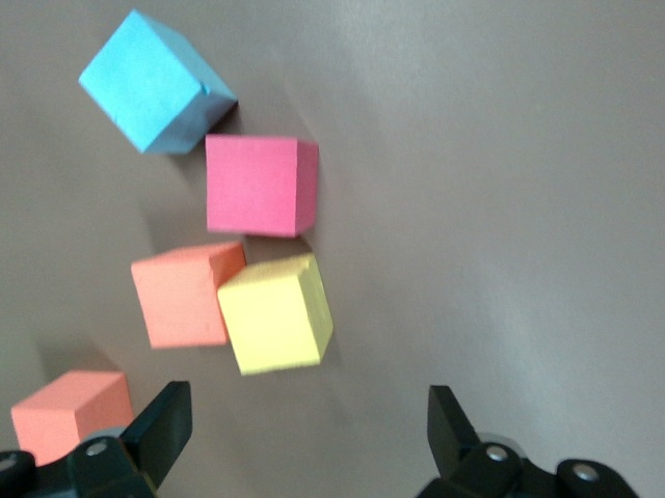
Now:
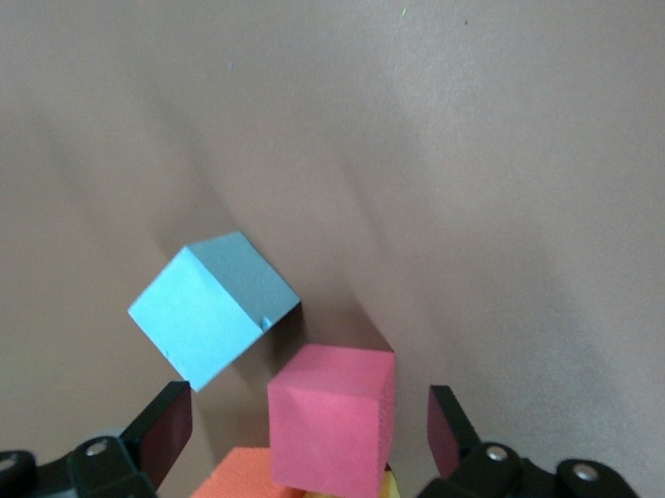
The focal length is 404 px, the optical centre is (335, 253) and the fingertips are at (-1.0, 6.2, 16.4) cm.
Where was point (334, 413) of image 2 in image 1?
[261, 155]
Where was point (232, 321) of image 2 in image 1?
[174, 80]
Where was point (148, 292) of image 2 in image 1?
[98, 56]
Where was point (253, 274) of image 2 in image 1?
[195, 60]
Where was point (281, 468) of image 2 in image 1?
[215, 211]
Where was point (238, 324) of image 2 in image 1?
[180, 83]
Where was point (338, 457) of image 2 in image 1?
[263, 193]
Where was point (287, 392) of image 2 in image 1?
[222, 141]
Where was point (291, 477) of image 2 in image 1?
[224, 218]
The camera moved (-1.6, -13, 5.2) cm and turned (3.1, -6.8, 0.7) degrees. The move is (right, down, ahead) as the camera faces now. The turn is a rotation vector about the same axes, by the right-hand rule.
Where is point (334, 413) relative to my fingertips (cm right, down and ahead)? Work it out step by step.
In image 1: (261, 155)
Lens distortion: small
With the camera's turn undone = (261, 155) rotated by (-3.1, 6.8, -0.7) degrees = (309, 180)
Parallax in y = 180 − 413 = -233 px
Pixels from centre = 180 − 253 = -73 px
Depth = (focal length × move down − pixels from centre × move ahead) ÷ parallax = (404 × (-13) − (-73) × 5.2) ÷ (-233) = (-5252 − (-379.6)) ÷ (-233) = -4872.4 ÷ (-233) = 20.9 cm
Right of the camera = (x − centre x) × depth ÷ focal length = (334 − 335) × 20.9 ÷ 404 = -0.1 cm
Down from the camera = (y − centre y) × depth ÷ focal length = (413 − 253) × 20.9 ÷ 404 = 8.3 cm
From the fingertips = (right, down, depth) − fingertips = (-0.1, 8.3, 20.9) − (-1.0, 6.2, 16.4) = (0.9, 2.1, 4.5) cm
Would the fingertips close on that exact spot? no
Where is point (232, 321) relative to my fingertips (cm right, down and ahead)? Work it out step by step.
In image 1: (174, 80)
Lens distortion: small
With the camera's turn undone = (174, 80) rotated by (-3.1, 6.8, -0.7) degrees = (228, 113)
Parallax in y = 113 − 321 = -208 px
Pixels from centre = 113 − 253 = -140 px
Depth = (focal length × move down − pixels from centre × move ahead) ÷ parallax = (404 × (-13) − (-140) × 5.2) ÷ (-208) = (-5252 − (-728)) ÷ (-208) = -4524 ÷ (-208) = 21.8 cm
Right of the camera = (x − centre x) × depth ÷ focal length = (232 − 335) × 21.8 ÷ 404 = -5.6 cm
Down from the camera = (y − centre y) × depth ÷ focal length = (321 − 253) × 21.8 ÷ 404 = 3.7 cm
From the fingertips = (right, down, depth) − fingertips = (-5.6, 3.7, 21.8) − (-1.0, 6.2, 16.4) = (-4.6, -2.5, 5.4) cm
Would the fingertips close on that exact spot? no
